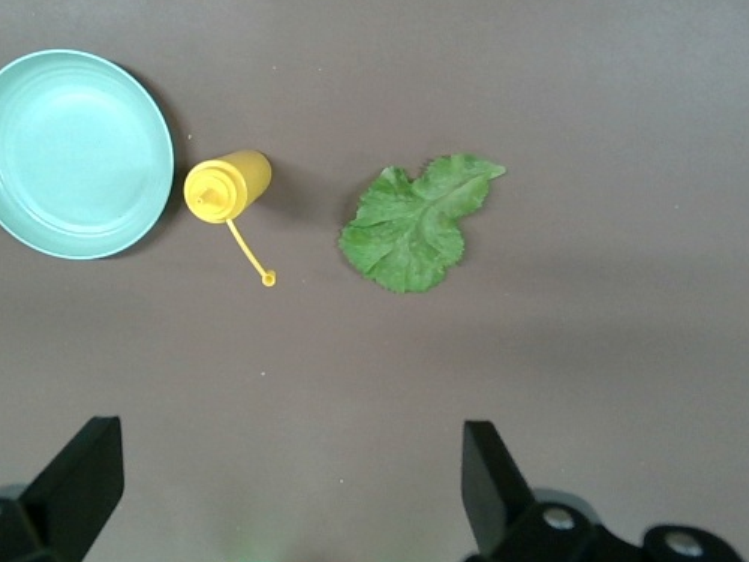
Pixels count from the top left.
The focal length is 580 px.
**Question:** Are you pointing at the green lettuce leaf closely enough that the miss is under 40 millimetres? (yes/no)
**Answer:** no

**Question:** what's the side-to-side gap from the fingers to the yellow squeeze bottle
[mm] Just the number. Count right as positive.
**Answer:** -70

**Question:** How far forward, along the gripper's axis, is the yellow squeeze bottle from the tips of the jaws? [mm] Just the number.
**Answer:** 262

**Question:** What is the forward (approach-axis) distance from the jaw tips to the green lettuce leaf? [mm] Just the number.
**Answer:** 404

